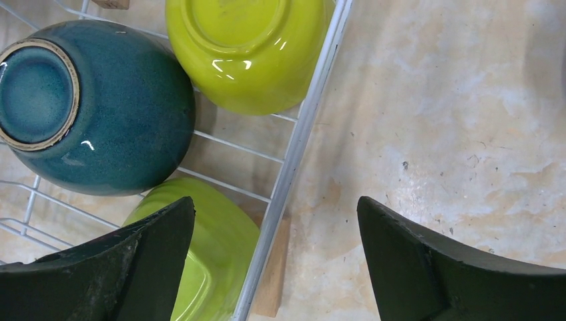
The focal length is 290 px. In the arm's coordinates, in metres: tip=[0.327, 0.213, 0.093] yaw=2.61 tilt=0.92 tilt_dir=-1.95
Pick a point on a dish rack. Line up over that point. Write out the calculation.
Dish rack: at (303, 122)
Going straight down, the gripper lands at: (296, 192)
Gap right in the image ≈ 0.007 m
Gap up in the image ≈ 0.052 m
Image right, in the arm's axes = (cos(yaw), sin(yaw)) = (cos(2.61), sin(2.61)) = (-0.862, 0.507)
Image up, in the arm's axes = (-sin(yaw), cos(yaw)) = (-0.507, -0.862)
Move = gap right × image right + gap up × image up = 0.007 × (-0.862, 0.507) + 0.052 × (-0.507, -0.862) = (-0.032, -0.041) m
New position = tip + move = (0.327, 0.213) + (-0.032, -0.041) = (0.295, 0.172) m
Length of the move = √((-0.032)² + (-0.041)²) = 0.052 m
Lined up before moving (within 0.02 m)? 0.052 ≥ 0.02, so no
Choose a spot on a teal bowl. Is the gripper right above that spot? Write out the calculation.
Teal bowl: at (97, 95)
Going straight down, the gripper lands at: (296, 192)
Gap right in the image ≈ -0.096 m
Gap up in the image ≈ 0.056 m
Image right, in the arm's axes = (cos(yaw), sin(yaw)) = (cos(2.61), sin(2.61)) = (-0.862, 0.507)
Image up, in the arm's axes = (-sin(yaw), cos(yaw)) = (-0.507, -0.862)
Move = gap right × image right + gap up × image up = -0.096 × (-0.862, 0.507) + 0.056 × (-0.507, -0.862) = (0.054, -0.097) m
New position = tip + move = (0.327, 0.213) + (0.054, -0.097) = (0.381, 0.116) m
Length of the move = √(0.054² + (-0.097)²) = 0.111 m
Lined up (within 0.02 m)? 0.111 ≥ 0.02, so no
